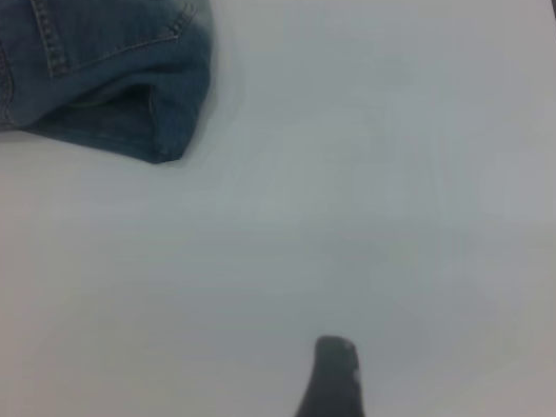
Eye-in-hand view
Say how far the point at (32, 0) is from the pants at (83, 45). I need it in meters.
0.054
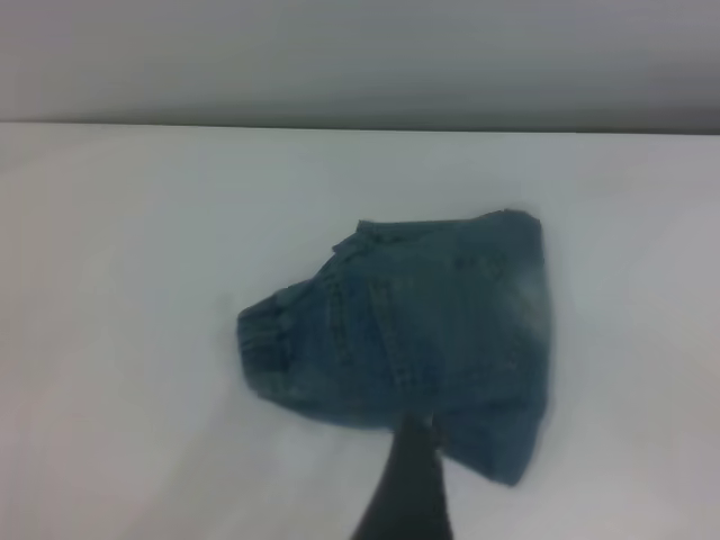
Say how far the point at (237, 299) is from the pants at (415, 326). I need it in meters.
0.241
